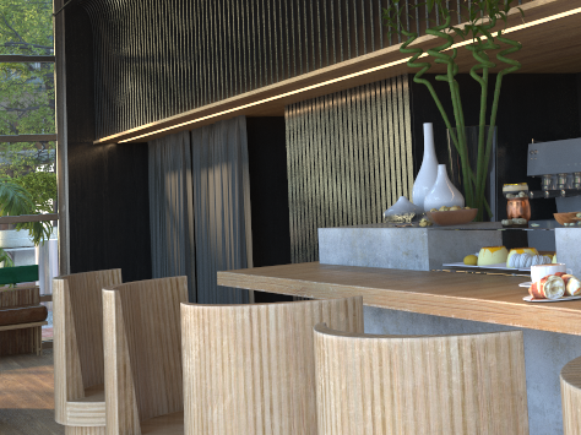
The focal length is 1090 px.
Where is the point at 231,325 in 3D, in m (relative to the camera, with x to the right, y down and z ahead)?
(-0.12, 0.23, 2.46)

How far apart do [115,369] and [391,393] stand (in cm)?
164

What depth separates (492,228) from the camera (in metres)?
3.47

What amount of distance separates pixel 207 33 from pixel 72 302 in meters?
4.36

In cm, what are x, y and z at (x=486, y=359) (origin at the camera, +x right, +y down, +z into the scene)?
(29, 21, 165)

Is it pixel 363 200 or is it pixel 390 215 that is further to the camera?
pixel 363 200

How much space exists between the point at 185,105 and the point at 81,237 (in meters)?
3.41

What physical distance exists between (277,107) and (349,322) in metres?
6.07

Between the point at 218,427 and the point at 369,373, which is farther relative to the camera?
the point at 218,427

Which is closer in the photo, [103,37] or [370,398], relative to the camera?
[370,398]

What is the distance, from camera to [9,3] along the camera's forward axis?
1185 centimetres

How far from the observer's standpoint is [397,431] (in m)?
1.70

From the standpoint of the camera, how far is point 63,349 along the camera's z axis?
156 inches

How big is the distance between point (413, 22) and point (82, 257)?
7.29 m

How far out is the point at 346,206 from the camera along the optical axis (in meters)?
7.32

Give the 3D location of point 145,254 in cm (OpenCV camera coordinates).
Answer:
(-147, 36, 1211)

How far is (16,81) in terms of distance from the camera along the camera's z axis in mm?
11885

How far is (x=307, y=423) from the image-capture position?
95.0 inches

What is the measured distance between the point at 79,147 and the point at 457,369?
1054cm

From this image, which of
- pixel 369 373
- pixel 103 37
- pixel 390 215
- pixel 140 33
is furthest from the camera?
pixel 103 37

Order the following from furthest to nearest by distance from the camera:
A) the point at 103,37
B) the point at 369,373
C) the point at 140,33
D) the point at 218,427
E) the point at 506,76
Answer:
1. the point at 103,37
2. the point at 140,33
3. the point at 506,76
4. the point at 218,427
5. the point at 369,373

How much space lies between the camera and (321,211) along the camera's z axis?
771 cm

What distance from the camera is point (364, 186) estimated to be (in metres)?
7.03
